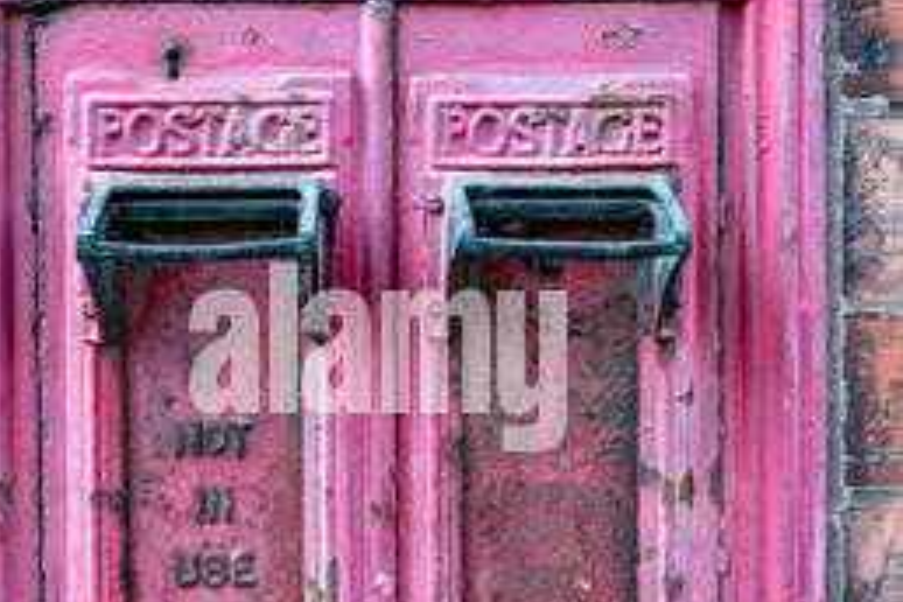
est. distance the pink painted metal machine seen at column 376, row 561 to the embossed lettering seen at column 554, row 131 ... 0.20 m
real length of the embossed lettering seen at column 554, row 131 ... 0.10 m
